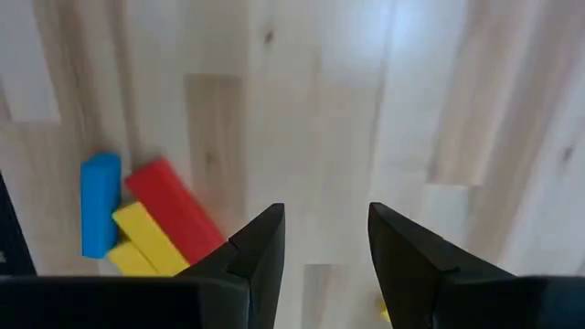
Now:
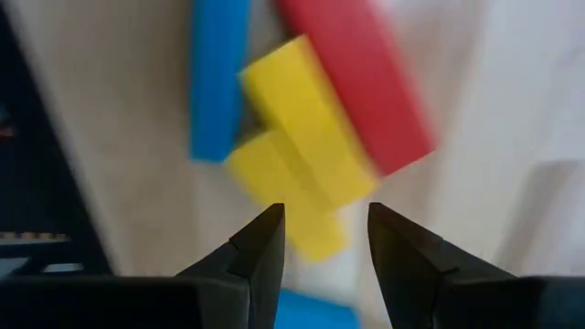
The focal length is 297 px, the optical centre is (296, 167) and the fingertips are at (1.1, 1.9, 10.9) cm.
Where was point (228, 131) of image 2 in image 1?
[103, 241]
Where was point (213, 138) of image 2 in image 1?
[95, 245]
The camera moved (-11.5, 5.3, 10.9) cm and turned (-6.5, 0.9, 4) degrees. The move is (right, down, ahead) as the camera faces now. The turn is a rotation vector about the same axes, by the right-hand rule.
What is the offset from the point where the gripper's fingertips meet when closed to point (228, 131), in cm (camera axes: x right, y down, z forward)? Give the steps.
Same point in image 1: (103, 241)
Lens distortion: small
Without the rotation = (103, 241) rotated by (6.5, -0.9, -4) degrees = (105, 220)
Shift in x = 105 - 228 = -123 px
Pixels from centre = 105 - 296 = -191 px
Depth = (focal length * move right - pixels from centre * move ahead) / shift = (297 * (-11.5) - (-191) * 10.9) / (-123) = (-3415.5 - (-2081.9)) / (-123) = -1333.6 / (-123) = 10.8 cm
Right of the camera = (x - centre x) * depth / focal length = (228 - 296) * 10.8 / 297 = -2.5 cm
Down from the camera = (y - centre y) * depth / focal length = (131 - 167) * 10.8 / 297 = -1.3 cm
Offset = (right, down, depth) - fingertips = (-2.5, -1.3, 10.8) - (1.1, 1.9, 10.9) = (-3.6, -3.2, -0.1) cm
Between the fingers? no
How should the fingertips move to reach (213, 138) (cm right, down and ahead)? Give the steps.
Same point in image 1: (95, 245)
Lens distortion: small
Without the rotation = (95, 245) rotated by (6.5, -0.9, -4) degrees = (98, 224)
Shift in x = 98 - 213 = -115 px
Pixels from centre = 98 - 296 = -198 px
Depth = (focal length * move right - pixels from centre * move ahead) / shift = (297 * (-11.5) - (-198) * 10.9) / (-115) = (-3415.5 - (-2158.2)) / (-115) = -1257.3 / (-115) = 10.9 cm
Right of the camera = (x - centre x) * depth / focal length = (213 - 296) * 10.9 / 297 = -3.0 cm
Down from the camera = (y - centre y) * depth / focal length = (138 - 167) * 10.9 / 297 = -1.1 cm
Offset = (right, down, depth) - fingertips = (-3.0, -1.1, 10.9) - (1.1, 1.9, 10.9) = (-4.1, -3.0, 0.0) cm
Between the fingers? no
